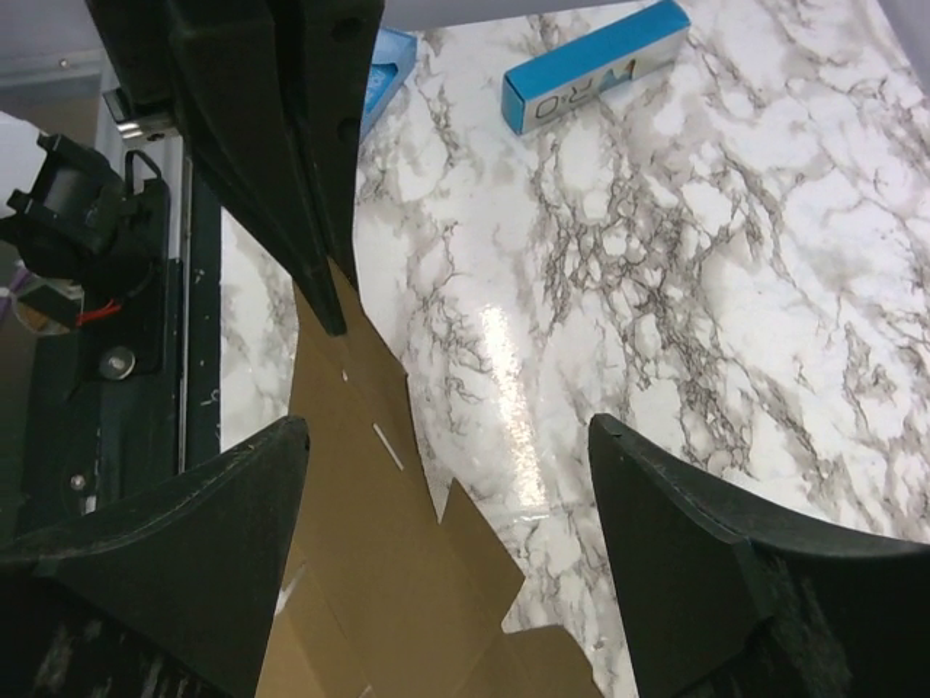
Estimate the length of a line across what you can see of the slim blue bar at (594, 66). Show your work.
Actual span ≈ 5.5 cm
Endpoints: (580, 36), (606, 90)
Apparent span = √((606 − 580)² + (90 − 36)²) = 60 px
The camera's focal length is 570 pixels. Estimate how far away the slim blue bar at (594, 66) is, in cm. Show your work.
Distance from the camera = focal length × actual span ÷ apparent span = 570 × 5.5 ÷ 60 = 52.2 cm
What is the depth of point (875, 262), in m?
0.503
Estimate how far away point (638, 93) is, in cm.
57.4
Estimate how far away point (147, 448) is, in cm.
46.9
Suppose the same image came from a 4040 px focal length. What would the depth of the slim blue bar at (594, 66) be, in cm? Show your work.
Distance from the camera = focal length × actual span ÷ apparent span = 4040 × 5.5 ÷ 60 = 370.3 cm
